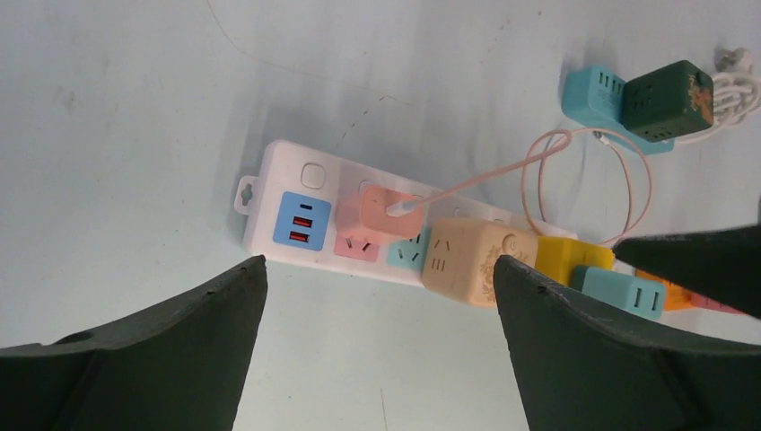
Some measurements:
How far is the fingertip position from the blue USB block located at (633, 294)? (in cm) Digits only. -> 19
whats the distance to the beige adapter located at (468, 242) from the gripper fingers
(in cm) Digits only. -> 12
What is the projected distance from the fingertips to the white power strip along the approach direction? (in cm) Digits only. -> 10
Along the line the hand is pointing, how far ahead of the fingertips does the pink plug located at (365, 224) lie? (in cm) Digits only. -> 6
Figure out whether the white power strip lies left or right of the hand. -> left
